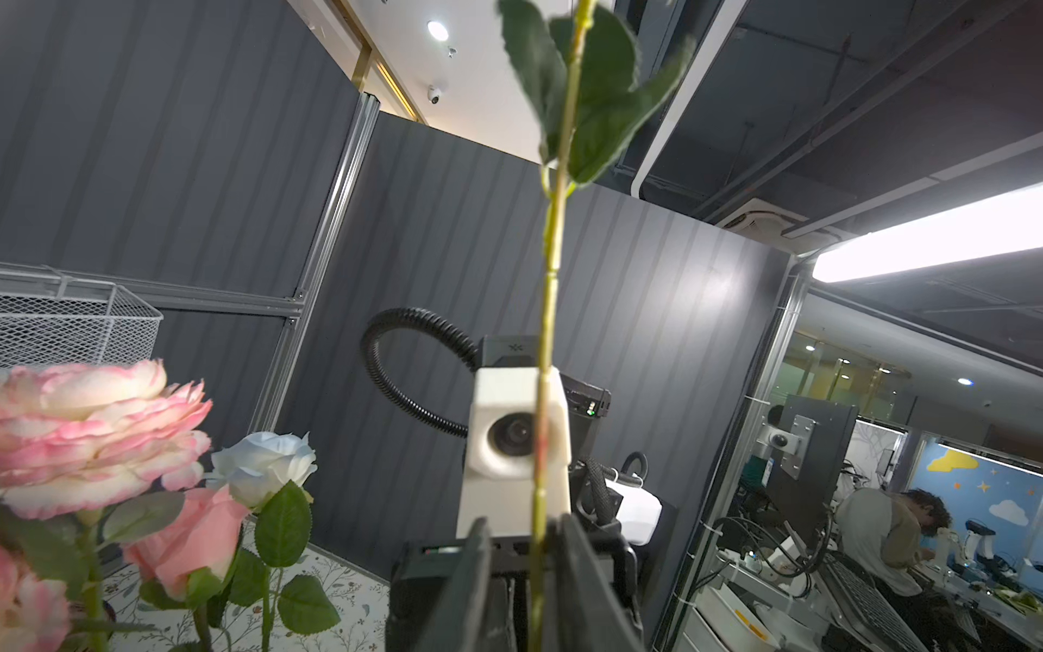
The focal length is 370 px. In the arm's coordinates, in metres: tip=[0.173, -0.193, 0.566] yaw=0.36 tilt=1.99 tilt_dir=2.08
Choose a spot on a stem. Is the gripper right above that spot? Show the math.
Stem: pixel (88, 517)
Where the gripper would land: (518, 538)
Error right in the image ~ -0.150 m
Error up in the image ~ 0.046 m
Image right, in the arm's axes = (cos(yaw), sin(yaw)) = (cos(0.36), sin(0.36)) = (0.936, 0.352)
Image up, in the arm's axes = (-sin(yaw), cos(yaw)) = (-0.352, 0.936)
Move = error right * image right + error up * image up = -0.150 * (0.936, 0.352) + 0.046 * (-0.352, 0.936) = (-0.157, -0.010) m
Target = tip + move = (0.173, -0.193) + (-0.157, -0.010) = (0.016, -0.203) m
Distance to move = sqrt((-0.157)**2 + (-0.010)**2) = 0.157 m
Lined up (within 0.02 m)? 0.157 >= 0.02, so no
